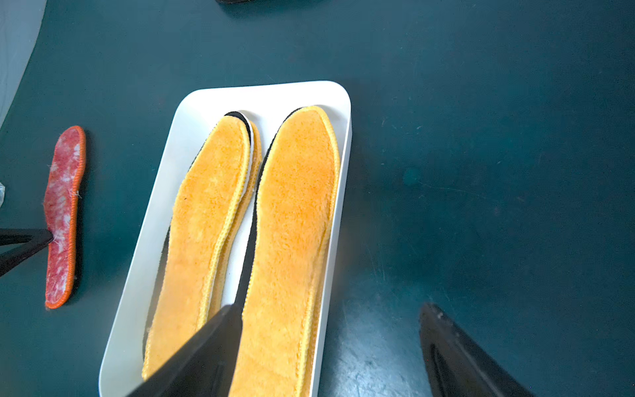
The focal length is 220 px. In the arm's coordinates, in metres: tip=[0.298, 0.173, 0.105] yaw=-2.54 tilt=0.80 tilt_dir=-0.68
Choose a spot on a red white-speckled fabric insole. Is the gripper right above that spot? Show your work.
Red white-speckled fabric insole: at (69, 157)
Spot straight below the gripper: (360, 297)
Offset right in the picture ≈ -0.412 m
Offset up in the picture ≈ 0.161 m
Picture right, in the arm's axes = (cos(yaw), sin(yaw)) = (cos(-2.54), sin(-2.54)) = (-0.824, -0.566)
Picture up, in the arm's axes = (-sin(yaw), cos(yaw)) = (0.566, -0.824)
Move = offset right × picture right + offset up × picture up = -0.412 × (-0.824, -0.566) + 0.161 × (0.566, -0.824) = (0.431, 0.101) m
Target = tip + move = (0.298, 0.173) + (0.431, 0.101) = (0.729, 0.274) m
Distance to move = √(0.431² + 0.101²) = 0.443 m
Lined up (within 0.02 m)? 0.443 ≥ 0.02, so no
